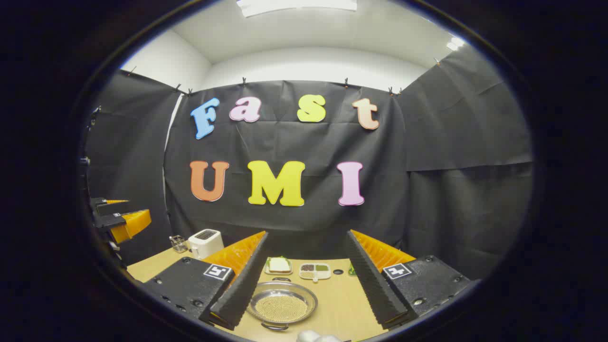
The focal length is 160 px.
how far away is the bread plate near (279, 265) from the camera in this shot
About 651 mm.
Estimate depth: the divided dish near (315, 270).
About 639 mm.
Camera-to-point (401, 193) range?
About 907 mm.
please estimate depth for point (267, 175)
About 941 mm.
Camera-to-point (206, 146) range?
About 890 mm.
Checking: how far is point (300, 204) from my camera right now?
About 931 mm.
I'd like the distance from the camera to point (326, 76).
About 1046 mm.
